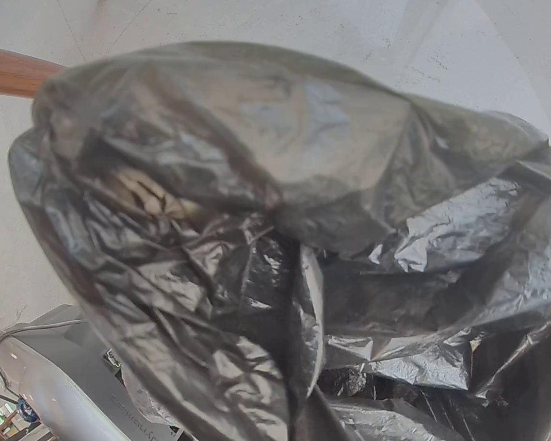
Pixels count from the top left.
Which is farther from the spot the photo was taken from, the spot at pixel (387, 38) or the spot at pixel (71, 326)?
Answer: spot at pixel (71, 326)
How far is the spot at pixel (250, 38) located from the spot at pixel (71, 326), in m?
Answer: 0.514
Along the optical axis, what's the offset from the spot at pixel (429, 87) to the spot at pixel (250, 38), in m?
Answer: 0.042
